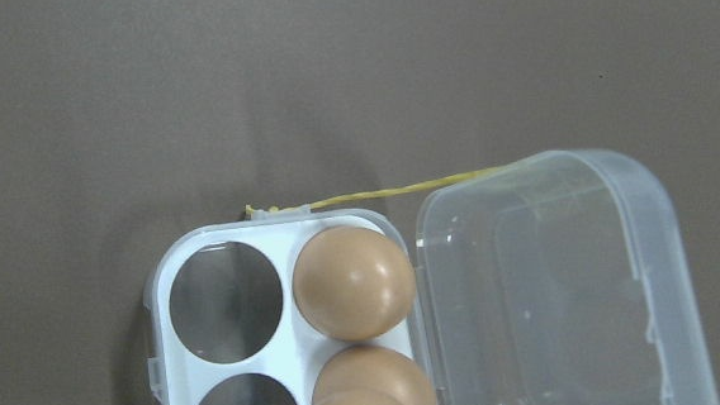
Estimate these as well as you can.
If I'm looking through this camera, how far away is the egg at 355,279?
Its depth is about 20.3 cm.

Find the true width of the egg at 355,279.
Probably around 4.4 cm.

